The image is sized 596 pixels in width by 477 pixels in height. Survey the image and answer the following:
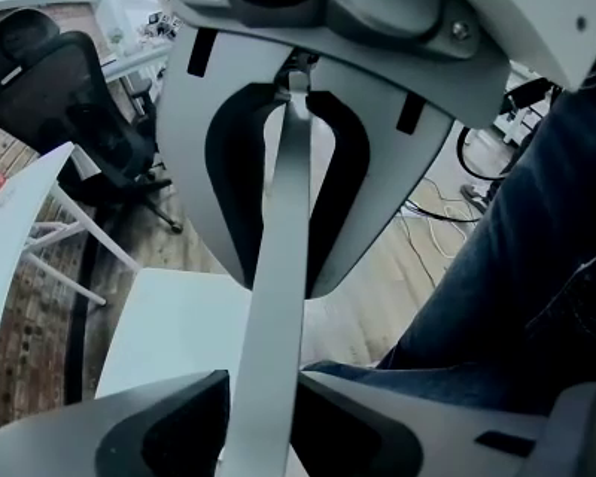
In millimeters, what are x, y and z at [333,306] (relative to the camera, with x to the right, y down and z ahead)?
(150, 278, 919)

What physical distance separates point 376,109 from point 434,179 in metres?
1.682

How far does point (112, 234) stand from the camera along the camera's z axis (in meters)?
1.091

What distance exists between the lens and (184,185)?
0.086m

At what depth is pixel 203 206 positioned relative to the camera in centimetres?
9.1

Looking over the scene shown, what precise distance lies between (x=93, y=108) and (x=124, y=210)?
2.749 ft

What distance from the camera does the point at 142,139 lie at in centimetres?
80.2

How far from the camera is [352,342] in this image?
0.841 meters

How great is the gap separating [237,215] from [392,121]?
0.227ft

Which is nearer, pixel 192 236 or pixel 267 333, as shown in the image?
pixel 267 333

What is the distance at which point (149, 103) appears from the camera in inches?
33.49

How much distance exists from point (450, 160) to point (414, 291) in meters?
1.261

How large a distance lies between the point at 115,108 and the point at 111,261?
32.89 inches

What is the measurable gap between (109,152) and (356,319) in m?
1.228

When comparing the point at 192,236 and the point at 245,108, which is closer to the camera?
the point at 245,108

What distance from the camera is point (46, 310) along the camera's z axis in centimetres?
57.7

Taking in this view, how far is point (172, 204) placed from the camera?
1.259m

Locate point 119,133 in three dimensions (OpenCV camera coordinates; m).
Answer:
(-0.682, -0.444, 0.694)

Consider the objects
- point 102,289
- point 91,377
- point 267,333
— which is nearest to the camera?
point 267,333

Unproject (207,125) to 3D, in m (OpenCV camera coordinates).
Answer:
(-0.031, -0.042, 0.074)

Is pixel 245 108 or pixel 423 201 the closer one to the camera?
pixel 245 108

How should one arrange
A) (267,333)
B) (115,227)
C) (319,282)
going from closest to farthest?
(267,333)
(319,282)
(115,227)

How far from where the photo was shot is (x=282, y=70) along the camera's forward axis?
68mm
